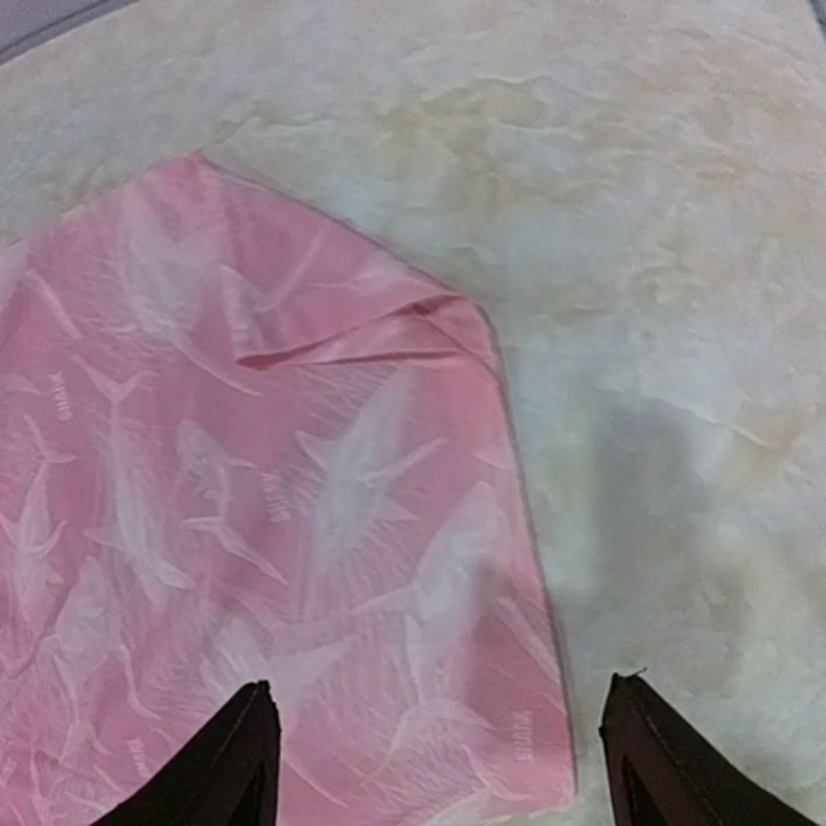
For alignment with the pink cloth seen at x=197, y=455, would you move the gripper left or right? left
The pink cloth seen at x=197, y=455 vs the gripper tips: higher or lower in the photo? higher
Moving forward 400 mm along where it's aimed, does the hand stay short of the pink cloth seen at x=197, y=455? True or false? false
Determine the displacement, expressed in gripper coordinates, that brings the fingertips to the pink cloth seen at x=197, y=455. left: 110 mm, down: 39 mm, forward: 163 mm
